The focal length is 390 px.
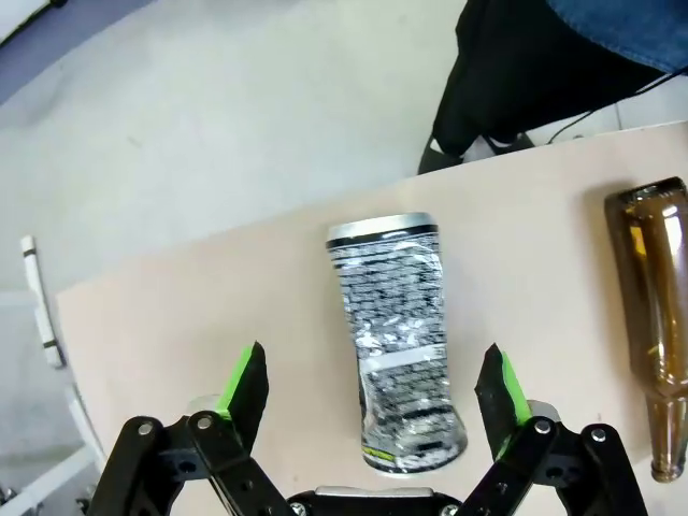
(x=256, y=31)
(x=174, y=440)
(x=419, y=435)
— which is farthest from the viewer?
(x=256, y=31)

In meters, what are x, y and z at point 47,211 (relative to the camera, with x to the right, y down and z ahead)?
(-0.927, -0.203, 0.917)

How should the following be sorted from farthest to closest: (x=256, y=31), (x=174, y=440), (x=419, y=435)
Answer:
(x=256, y=31) → (x=419, y=435) → (x=174, y=440)

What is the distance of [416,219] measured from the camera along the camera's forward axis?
134 mm

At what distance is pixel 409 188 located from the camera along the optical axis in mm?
156

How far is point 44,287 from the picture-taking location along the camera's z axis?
92.6 cm

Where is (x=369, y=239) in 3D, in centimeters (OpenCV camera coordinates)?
(0.6, -1.3, 13.3)

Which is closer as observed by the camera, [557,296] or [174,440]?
[174,440]

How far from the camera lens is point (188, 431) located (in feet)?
0.30

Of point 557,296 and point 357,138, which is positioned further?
point 357,138

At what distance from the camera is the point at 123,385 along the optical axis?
16.0 centimetres

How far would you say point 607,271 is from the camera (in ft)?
0.51

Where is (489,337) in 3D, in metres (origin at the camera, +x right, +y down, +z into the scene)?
(0.058, 0.025, 0.156)

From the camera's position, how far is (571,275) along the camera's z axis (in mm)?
154

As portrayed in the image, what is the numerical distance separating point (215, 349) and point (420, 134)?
2.815ft

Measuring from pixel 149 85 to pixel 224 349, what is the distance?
107.4cm

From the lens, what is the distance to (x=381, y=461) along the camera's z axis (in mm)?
136

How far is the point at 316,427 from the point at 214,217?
0.84 metres

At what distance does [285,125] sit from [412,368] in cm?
88.3

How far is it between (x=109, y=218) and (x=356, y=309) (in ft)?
3.39

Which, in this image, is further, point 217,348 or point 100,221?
point 100,221

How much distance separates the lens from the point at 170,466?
0.09m

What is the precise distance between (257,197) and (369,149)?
29.1 cm
